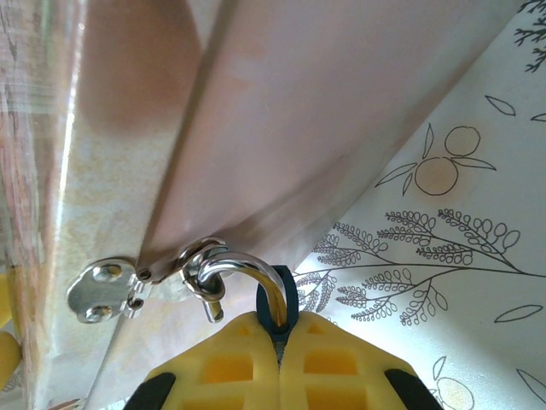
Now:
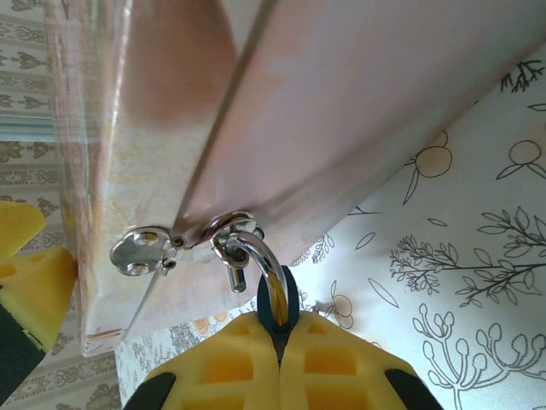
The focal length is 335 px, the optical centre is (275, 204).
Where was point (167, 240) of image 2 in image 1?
moved
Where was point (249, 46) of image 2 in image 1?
moved
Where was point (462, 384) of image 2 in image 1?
out of view
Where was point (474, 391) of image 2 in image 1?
out of view
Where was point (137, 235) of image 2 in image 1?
moved
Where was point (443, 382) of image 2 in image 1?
out of view
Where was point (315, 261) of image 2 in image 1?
[404, 322]
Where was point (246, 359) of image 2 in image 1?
on the gripper
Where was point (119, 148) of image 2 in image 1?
moved
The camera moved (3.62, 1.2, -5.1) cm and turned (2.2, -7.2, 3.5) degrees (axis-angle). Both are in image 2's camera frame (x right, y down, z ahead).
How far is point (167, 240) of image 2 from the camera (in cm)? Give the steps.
In image 1: it moved, so can't triangulate
Depth ≈ 7.7 cm
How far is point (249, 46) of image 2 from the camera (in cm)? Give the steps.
In image 1: it moved, so can't triangulate
Depth ≈ 4.7 cm
